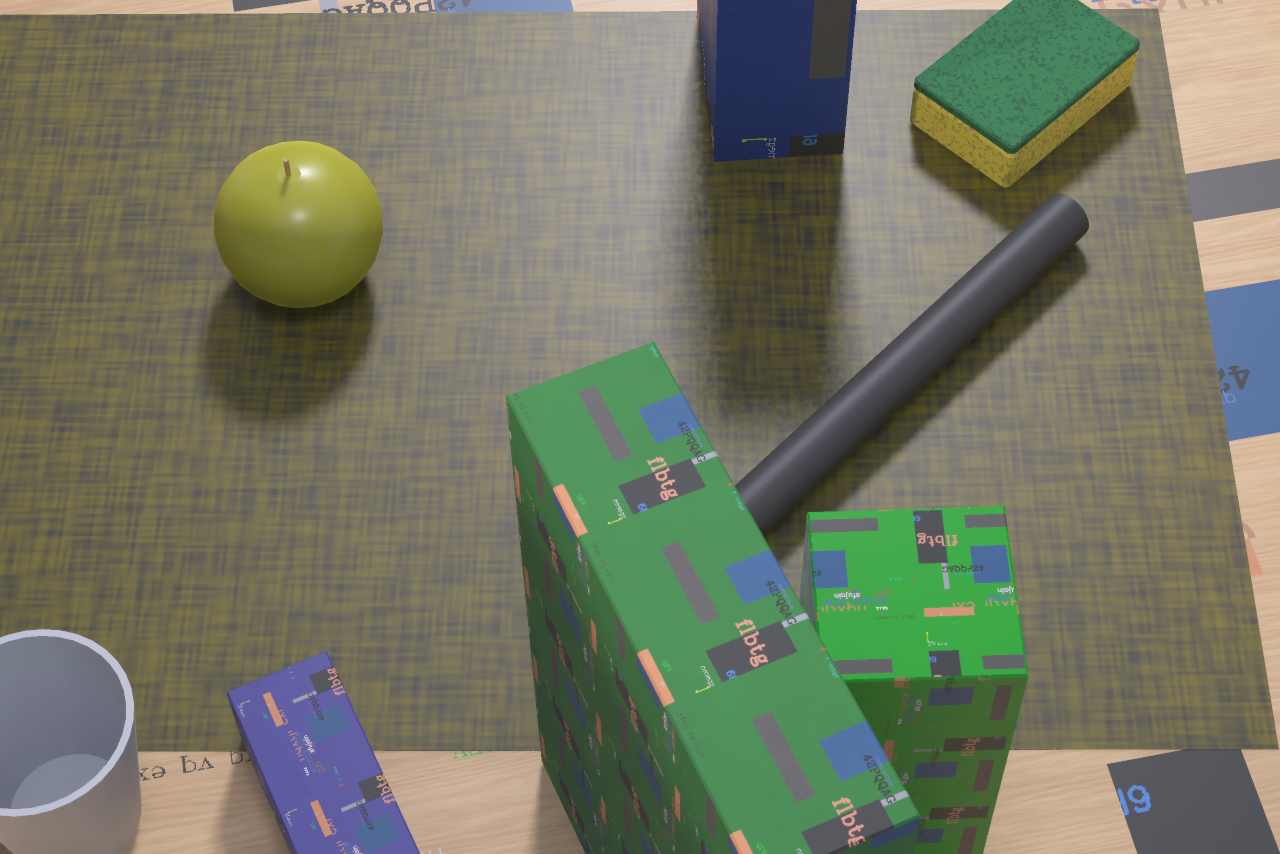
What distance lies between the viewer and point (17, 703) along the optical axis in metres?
0.978

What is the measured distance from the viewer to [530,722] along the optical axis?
1.022 meters

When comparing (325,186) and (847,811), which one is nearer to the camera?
(847,811)

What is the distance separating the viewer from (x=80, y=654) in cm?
95.7

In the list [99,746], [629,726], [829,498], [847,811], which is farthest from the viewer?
[829,498]

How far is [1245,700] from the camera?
102.4 cm

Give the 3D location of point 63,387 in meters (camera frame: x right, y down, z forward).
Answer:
(-0.270, -0.018, 1.123)

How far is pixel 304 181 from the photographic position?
1.099 metres

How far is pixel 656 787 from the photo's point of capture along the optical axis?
784 millimetres

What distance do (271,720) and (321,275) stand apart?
228mm

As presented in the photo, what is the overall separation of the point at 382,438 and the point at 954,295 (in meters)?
0.273

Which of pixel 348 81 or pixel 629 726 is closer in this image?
pixel 629 726

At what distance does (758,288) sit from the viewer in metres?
1.152

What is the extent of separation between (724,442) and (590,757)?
250 millimetres

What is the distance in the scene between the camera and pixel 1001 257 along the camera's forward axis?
1129 mm

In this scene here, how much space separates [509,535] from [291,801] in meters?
0.175

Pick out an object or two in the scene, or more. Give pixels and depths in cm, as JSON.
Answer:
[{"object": "sponge", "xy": [1023, 84], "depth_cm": 118.1}]

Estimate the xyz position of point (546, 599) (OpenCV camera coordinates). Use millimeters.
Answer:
(-33, 61, 856)
